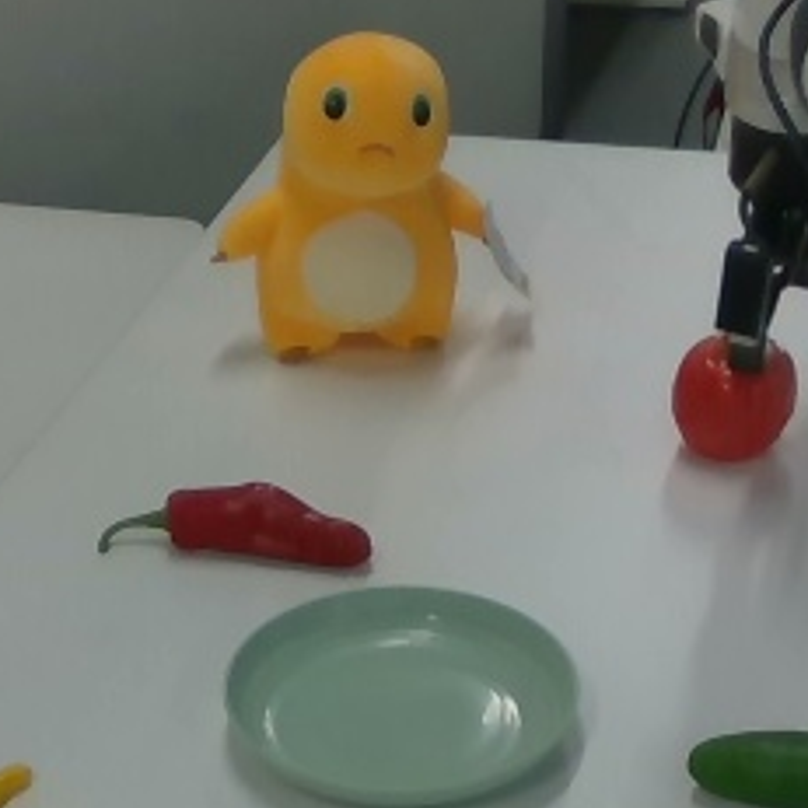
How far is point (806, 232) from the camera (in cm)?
130.5
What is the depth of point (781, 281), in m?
1.315
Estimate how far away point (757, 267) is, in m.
1.281
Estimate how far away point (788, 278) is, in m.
1.312
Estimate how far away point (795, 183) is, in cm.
126.7
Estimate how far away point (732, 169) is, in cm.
129.5
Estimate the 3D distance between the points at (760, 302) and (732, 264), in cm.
2.9
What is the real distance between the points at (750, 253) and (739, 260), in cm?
0.8
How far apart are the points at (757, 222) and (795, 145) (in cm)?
5.8
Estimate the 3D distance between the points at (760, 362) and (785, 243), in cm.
8.4
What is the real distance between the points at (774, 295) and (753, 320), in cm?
2.8
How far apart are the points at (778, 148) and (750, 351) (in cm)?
13.3
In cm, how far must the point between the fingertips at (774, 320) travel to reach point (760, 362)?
5.1
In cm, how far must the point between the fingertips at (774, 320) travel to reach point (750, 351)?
6.0
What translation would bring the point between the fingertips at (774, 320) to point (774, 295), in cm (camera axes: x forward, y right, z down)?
-7.2, -2.0, -0.2
